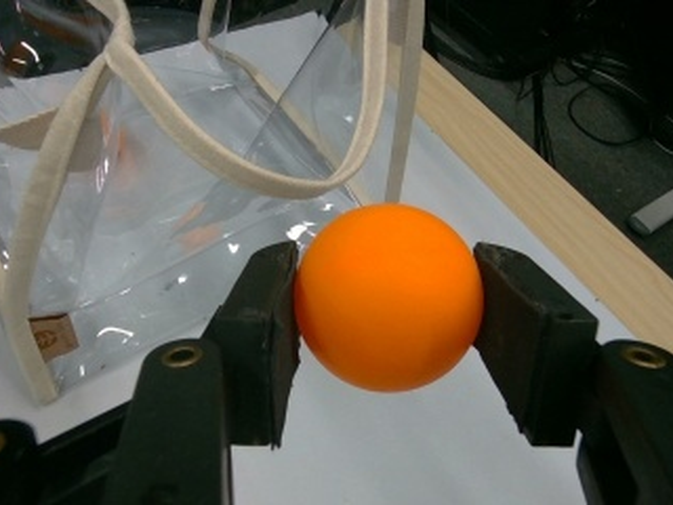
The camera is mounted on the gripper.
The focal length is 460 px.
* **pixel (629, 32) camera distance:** 155.6 centimeters
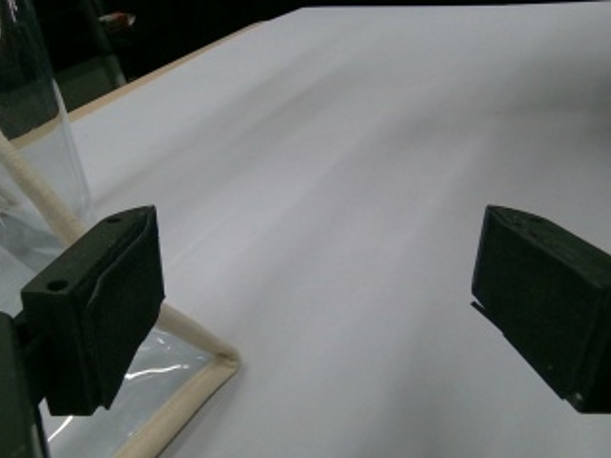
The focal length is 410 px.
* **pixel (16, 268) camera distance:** 23.8 centimeters
